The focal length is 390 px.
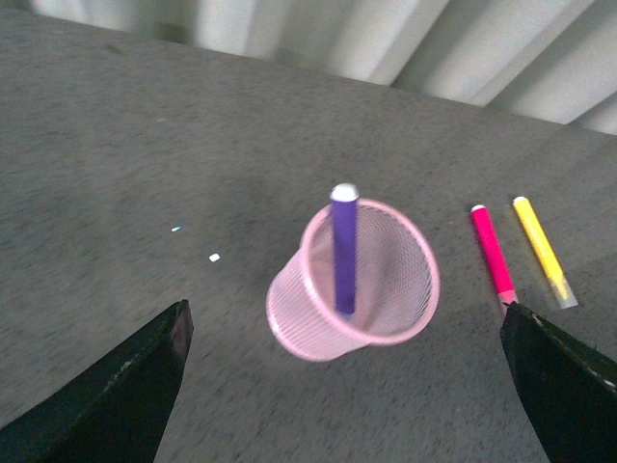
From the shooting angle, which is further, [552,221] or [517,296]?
[552,221]

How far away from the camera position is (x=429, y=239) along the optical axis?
0.38 meters

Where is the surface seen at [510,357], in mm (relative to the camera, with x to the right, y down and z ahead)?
(51, 30, 96)

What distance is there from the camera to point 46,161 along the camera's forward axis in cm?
28.4

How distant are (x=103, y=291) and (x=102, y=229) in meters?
0.05

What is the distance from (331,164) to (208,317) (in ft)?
0.63

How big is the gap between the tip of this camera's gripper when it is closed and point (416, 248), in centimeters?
15.4

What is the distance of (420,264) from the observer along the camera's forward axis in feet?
0.79

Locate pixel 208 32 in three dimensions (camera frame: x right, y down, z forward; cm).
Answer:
(-10.1, -20.8, 38.8)

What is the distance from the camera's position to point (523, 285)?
1.320 feet

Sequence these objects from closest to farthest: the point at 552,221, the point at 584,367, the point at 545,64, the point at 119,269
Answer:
the point at 584,367 < the point at 119,269 < the point at 552,221 < the point at 545,64

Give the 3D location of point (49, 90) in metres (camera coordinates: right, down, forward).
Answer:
(-0.212, -0.120, 0.312)

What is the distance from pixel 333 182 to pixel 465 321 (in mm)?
178

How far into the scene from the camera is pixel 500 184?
46.9 centimetres

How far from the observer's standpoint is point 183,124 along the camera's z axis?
34.2 cm

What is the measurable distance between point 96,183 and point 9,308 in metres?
0.10

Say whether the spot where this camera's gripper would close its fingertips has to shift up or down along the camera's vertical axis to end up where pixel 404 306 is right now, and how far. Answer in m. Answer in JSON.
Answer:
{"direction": "down", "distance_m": 0.022}

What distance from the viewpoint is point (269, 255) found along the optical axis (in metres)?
0.31

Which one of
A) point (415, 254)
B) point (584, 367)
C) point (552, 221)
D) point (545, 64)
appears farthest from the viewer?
point (545, 64)

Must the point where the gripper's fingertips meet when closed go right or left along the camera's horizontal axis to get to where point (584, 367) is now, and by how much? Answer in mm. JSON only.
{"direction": "right", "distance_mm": 44}

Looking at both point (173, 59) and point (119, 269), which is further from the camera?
point (173, 59)

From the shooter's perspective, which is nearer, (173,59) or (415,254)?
(415,254)

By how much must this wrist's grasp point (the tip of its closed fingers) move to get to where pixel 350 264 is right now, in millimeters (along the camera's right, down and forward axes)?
(17, -4, 136)

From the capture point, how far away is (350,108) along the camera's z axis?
1.411 ft

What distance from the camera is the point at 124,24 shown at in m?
0.37

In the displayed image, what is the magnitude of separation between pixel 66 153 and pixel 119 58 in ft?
0.38

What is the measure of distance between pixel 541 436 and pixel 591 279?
18.03 inches
